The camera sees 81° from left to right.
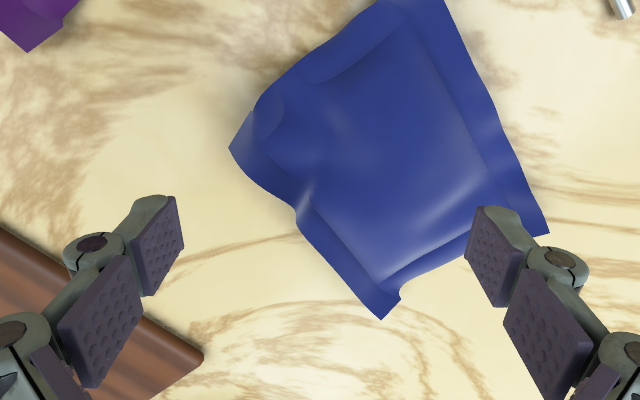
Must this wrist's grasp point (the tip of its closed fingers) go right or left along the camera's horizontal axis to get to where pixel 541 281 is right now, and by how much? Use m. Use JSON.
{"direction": "right", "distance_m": 0.056}

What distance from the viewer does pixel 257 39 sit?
0.203 m

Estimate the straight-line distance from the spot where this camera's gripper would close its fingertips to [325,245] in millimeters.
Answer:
109

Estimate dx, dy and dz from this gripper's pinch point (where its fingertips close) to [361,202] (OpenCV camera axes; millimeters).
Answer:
(24, -8, 93)

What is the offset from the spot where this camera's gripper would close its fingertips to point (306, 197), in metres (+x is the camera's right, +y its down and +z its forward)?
(-0.010, -0.011, 0.090)

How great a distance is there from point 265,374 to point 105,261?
0.291 meters

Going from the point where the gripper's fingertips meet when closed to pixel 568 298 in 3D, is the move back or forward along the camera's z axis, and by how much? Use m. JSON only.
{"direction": "back", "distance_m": 0.047}

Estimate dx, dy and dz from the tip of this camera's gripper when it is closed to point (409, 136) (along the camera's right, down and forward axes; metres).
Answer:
(0.047, -0.044, 0.067)

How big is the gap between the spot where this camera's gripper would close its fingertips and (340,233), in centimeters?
11.1

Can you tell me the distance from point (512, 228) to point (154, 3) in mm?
198

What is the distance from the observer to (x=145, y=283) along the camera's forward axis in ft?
0.386

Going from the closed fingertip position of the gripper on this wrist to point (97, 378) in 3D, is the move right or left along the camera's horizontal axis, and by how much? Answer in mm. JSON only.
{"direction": "left", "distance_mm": 56}

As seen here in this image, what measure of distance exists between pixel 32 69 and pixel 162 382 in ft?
0.883

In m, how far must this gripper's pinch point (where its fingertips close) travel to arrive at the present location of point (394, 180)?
0.094

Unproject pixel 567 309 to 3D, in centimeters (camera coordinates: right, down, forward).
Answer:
(5.9, 2.6, 9.1)

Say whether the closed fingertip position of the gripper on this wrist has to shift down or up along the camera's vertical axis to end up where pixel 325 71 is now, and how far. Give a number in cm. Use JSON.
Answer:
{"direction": "up", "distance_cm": 7.8}

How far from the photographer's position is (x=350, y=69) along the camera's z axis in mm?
200

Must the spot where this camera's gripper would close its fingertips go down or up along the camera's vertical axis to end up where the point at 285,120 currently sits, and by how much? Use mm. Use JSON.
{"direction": "up", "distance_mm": 54}

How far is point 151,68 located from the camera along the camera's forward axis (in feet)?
0.696

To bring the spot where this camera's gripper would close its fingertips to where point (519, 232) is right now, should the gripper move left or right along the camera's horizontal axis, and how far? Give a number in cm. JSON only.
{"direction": "right", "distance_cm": 6.1}
